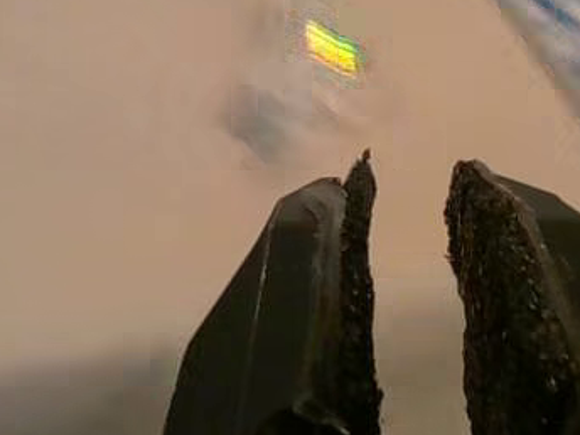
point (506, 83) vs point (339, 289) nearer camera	point (339, 289)
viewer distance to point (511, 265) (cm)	7.6
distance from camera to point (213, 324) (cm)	7.2
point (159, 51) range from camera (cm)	35.3
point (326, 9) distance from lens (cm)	36.2
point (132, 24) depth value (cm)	35.9
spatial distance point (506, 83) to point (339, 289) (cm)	31.7
